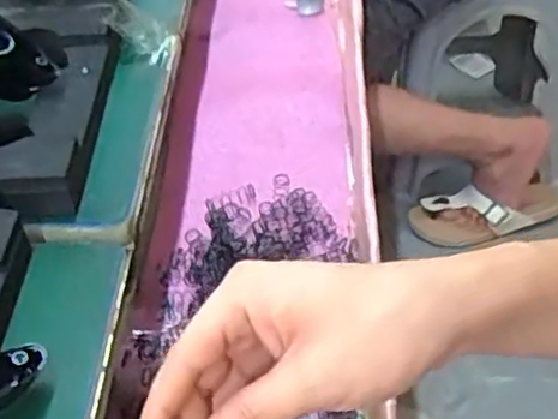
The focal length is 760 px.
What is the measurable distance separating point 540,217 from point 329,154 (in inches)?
36.54

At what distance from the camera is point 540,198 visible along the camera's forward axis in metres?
1.475

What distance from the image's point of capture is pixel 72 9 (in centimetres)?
58.4

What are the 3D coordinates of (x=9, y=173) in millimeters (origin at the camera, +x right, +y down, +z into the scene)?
(-160, -21, 439)

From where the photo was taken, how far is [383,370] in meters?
0.303

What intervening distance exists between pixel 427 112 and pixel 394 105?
58 mm

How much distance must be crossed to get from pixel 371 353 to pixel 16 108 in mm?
338

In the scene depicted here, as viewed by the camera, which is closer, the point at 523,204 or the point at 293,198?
the point at 293,198

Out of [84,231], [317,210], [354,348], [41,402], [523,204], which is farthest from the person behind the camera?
[523,204]

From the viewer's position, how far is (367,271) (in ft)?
1.058

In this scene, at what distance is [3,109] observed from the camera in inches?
20.67

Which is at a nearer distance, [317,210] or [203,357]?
[203,357]

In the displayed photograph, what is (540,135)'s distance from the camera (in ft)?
4.486

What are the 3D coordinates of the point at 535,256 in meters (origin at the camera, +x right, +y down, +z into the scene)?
(0.110, 0.021, 0.334)

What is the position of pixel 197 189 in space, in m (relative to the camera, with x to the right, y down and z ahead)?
(-0.065, -0.016, 0.598)

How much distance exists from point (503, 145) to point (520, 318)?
1.064 meters

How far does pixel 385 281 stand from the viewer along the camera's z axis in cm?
31.7

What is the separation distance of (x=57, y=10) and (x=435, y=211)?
100.7 cm

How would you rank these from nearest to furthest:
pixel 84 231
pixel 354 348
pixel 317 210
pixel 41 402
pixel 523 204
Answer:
pixel 354 348, pixel 41 402, pixel 84 231, pixel 317 210, pixel 523 204

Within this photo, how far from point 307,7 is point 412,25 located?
1.616 ft

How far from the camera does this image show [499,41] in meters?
1.758

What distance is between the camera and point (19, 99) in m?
0.521

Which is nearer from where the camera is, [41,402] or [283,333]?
[283,333]
